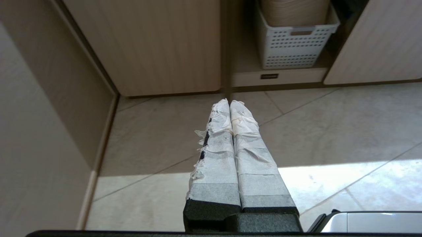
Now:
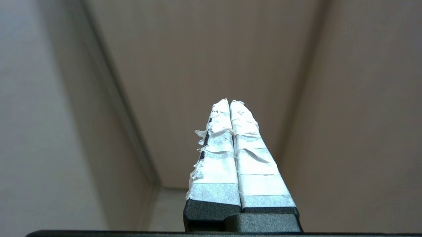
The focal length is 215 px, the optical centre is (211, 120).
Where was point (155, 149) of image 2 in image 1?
[103, 47]
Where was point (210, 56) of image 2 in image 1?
out of view
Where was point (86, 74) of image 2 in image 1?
out of view
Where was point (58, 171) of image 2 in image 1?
out of view
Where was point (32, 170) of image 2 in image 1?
out of view
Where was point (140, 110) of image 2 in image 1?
out of view
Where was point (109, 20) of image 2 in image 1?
out of view
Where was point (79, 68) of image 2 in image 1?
out of view
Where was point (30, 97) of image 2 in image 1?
out of view
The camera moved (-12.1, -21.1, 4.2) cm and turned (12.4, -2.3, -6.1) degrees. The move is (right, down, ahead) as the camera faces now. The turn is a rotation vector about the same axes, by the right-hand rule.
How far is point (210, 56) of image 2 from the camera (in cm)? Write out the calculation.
Same point in image 1: out of view, so can't triangulate
Depth by eye ≈ 44.1 cm
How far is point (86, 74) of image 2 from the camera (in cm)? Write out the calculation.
Same point in image 1: out of view, so can't triangulate
Depth by eye ≈ 44.1 cm
